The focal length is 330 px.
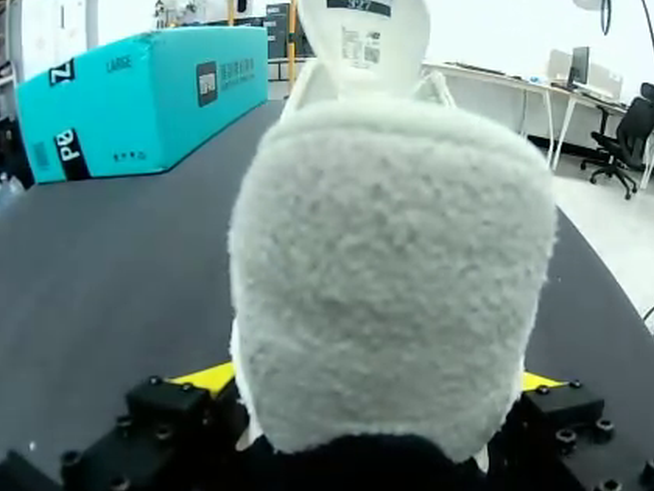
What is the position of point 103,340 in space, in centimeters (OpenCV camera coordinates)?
(-12.6, 5.1, 14.6)

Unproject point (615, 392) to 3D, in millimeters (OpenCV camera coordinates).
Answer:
(144, 76, 105)

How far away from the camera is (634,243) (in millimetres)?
1465

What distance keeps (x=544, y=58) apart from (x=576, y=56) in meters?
0.373

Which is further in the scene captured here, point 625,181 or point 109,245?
point 625,181

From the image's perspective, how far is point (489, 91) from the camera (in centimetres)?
261.4

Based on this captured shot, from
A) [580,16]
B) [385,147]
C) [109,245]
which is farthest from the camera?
[580,16]

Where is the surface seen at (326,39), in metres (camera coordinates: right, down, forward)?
(-0.003, -0.105, 0.144)

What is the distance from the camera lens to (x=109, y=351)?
0.140 m

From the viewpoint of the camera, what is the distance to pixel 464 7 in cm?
218.9

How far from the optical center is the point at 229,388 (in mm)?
84

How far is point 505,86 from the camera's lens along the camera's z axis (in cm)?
253.5

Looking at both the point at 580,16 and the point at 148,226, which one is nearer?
the point at 148,226

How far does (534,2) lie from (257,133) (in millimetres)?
3327

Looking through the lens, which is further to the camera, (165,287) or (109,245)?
(109,245)

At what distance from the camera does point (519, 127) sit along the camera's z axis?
277.7 cm

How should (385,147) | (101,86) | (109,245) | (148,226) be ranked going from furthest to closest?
(101,86), (148,226), (109,245), (385,147)

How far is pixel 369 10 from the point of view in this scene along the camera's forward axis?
0.128 metres

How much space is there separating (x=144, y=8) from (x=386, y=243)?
13.157 feet

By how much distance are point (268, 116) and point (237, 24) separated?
2392 mm

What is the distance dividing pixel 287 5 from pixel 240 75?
7.793 ft

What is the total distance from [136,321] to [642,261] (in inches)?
92.21

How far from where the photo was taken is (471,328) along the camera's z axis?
0.164 feet
